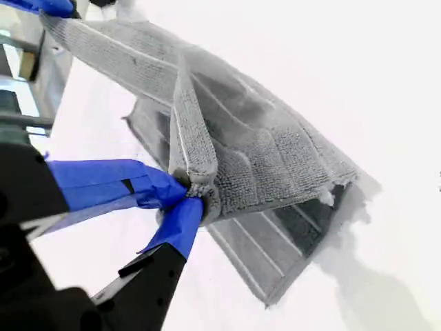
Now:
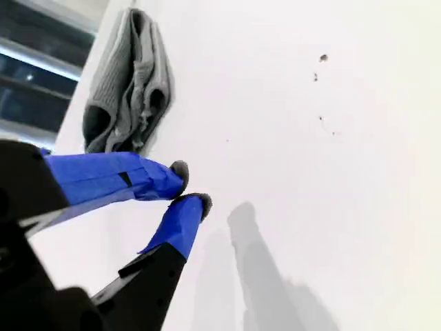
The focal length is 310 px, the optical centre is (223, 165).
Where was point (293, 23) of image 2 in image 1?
[411, 160]
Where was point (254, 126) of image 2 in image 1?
[388, 240]
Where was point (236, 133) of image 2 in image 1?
[366, 242]
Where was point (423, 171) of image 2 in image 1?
out of view
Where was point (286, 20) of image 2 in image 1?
[403, 155]
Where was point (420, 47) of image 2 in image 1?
out of view
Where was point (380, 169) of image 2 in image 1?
out of view
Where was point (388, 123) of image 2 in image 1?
out of view
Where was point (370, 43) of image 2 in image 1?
out of view
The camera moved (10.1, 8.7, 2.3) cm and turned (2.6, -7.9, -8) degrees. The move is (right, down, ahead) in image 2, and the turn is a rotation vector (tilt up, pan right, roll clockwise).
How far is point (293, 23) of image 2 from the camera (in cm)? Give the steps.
In image 1: (411, 160)
Lens distortion: small
With the camera's turn undone = (411, 160) rotated by (-2.6, 7.9, 8) degrees = (473, 206)
Shift in y = 206 - 23 = 183 px
Pixels from centre = 206 - 165 = 41 px
Depth = (focal length * move down - pixels from centre * move ahead) / shift = (310 * 8.7 - 41 * 2.3) / 183 = (2697 - 94.3) / 183 = 2602.7 / 183 = 14.2 cm
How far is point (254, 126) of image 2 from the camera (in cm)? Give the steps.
In image 1: (388, 240)
Lens distortion: small
With the camera's turn undone = (388, 240) rotated by (-2.6, 7.9, 8) degrees = (436, 290)
Shift in x = 436 - 254 = 182 px
Pixels from centre = 436 - 223 = 213 px
Depth = (focal length * move right - pixels from centre * move ahead) / shift = (310 * 10.1 - 213 * 2.3) / 182 = (3131 - 489.9) / 182 = 2641.1 / 182 = 14.5 cm
